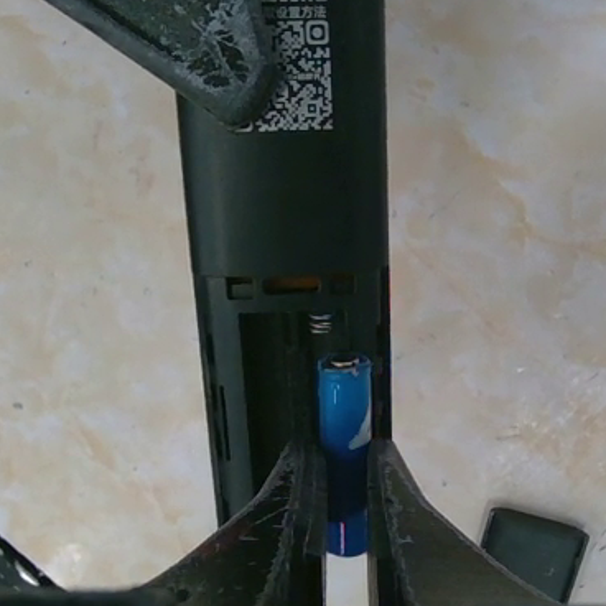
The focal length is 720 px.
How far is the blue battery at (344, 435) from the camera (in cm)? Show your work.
Real size ≈ 4.0 cm
Edges: (344, 354), (344, 555)
Size in pixels = 555 - 354 = 201 px
Depth = focal length × real size / size in pixels = 720 × 4.0 / 201 = 14.3 cm
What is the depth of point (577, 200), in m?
0.263
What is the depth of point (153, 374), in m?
0.295
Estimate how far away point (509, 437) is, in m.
0.283
